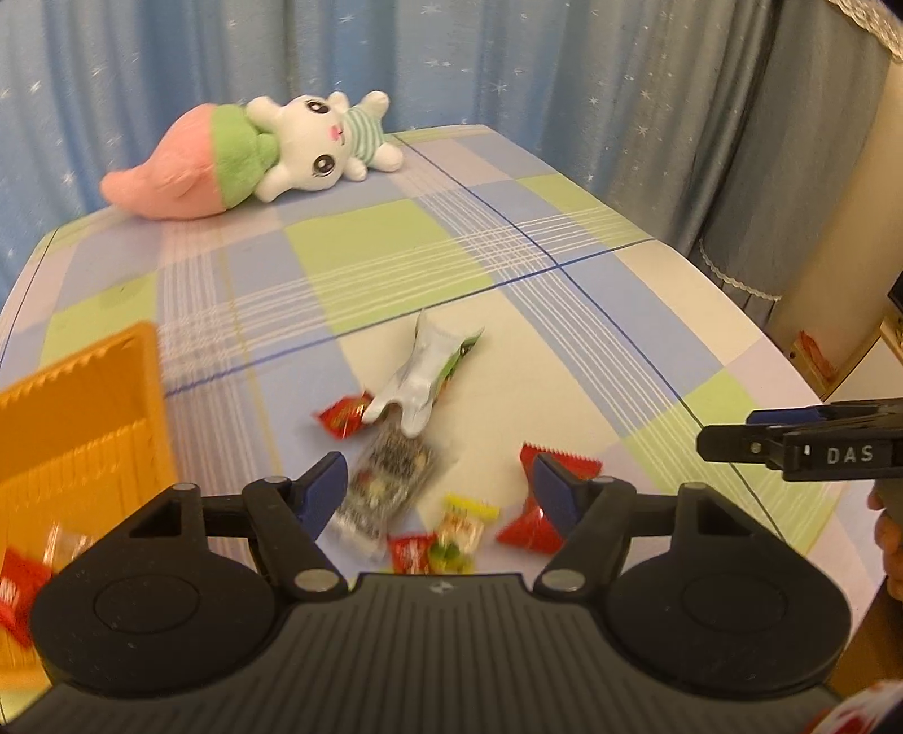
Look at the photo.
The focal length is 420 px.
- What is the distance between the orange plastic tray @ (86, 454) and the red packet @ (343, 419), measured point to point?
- About 21.4 cm, straight-line.
